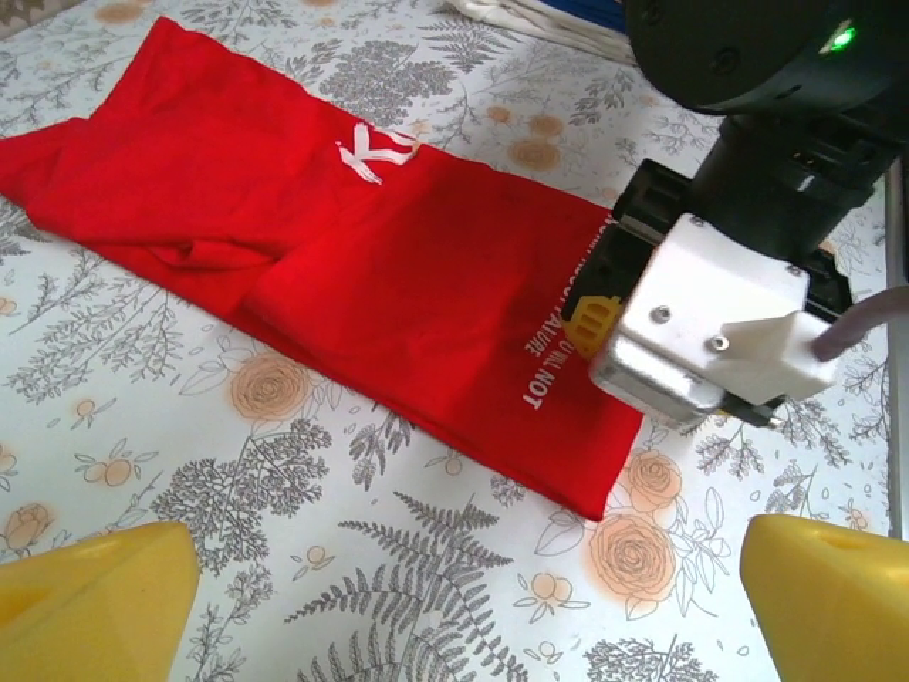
> Which way is the bright red cloth t-shirt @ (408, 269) from the fingertips, left or right, and how far in cm? Roughly is fine. Spell it out.
Three centimetres to the left
> Forward gap along the gripper's axis between gripper tips and the bright red cloth t-shirt in cm? Roughly is fine. Spell it out.
Twenty-four centimetres
